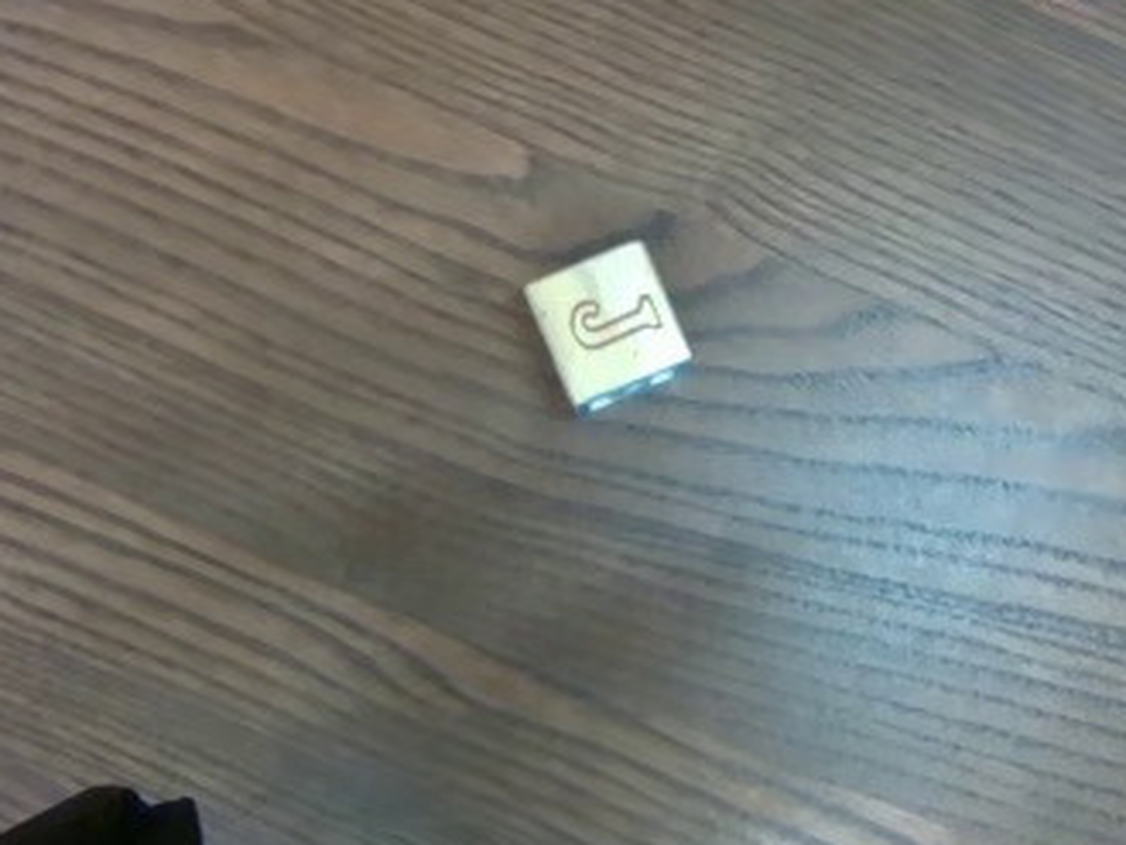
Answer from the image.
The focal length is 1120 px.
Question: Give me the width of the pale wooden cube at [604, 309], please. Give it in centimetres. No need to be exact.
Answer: 3 centimetres

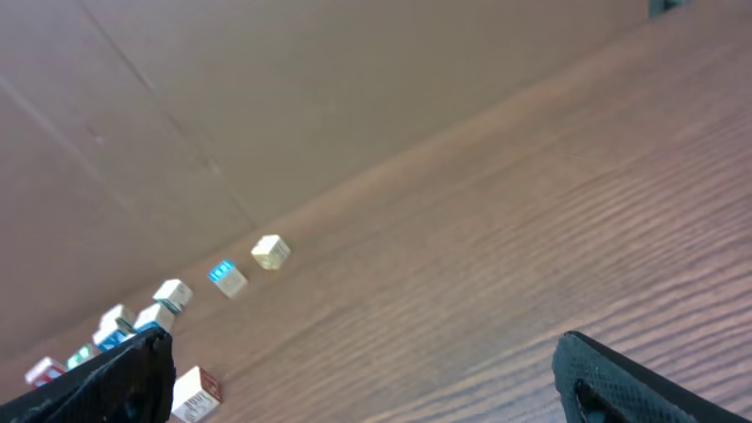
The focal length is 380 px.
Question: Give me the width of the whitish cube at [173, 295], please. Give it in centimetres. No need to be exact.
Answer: 4 centimetres

